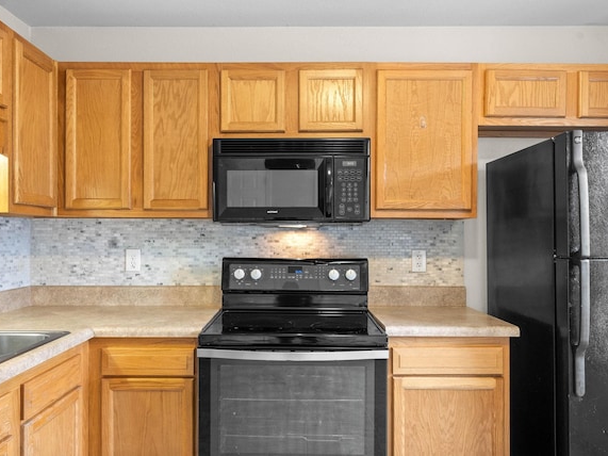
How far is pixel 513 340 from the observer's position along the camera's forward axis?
2.17m

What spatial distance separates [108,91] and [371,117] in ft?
4.14

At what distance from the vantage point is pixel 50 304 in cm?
244

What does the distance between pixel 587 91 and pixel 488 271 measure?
99 centimetres

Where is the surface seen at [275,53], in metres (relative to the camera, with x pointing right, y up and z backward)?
(-0.16, 0.95, -2.49)

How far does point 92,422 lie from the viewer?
73.5 inches

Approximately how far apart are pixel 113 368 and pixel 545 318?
178cm

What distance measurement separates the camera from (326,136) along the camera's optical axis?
2.20 m

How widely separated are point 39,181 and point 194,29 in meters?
1.15

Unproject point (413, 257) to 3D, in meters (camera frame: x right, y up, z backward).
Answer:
(0.60, -0.16, -2.52)

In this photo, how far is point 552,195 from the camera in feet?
6.04

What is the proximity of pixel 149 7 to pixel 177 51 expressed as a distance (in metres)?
0.27

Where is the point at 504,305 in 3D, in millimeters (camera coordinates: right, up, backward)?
(985, -380, -2290)

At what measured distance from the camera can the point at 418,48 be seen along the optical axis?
2.50 metres

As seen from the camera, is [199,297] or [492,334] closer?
[492,334]

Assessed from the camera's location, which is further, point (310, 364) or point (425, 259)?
point (425, 259)

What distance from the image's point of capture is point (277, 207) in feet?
6.98

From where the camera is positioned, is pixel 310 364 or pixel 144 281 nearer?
pixel 310 364

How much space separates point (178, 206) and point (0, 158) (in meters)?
0.74

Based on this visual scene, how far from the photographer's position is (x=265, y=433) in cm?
184

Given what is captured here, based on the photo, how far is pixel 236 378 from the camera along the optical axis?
1858 millimetres
